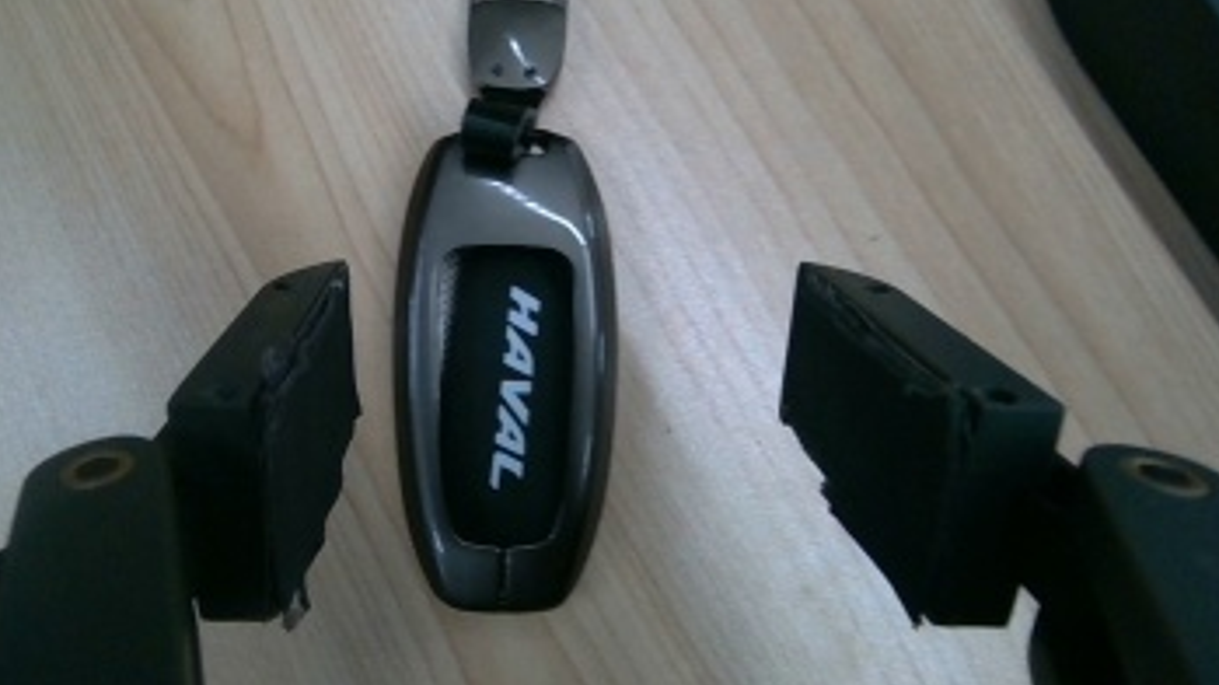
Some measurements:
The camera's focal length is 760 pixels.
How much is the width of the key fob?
Approximately 39 mm.
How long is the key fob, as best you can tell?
Approximately 80 mm.
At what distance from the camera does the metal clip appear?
Approximately 156 mm.
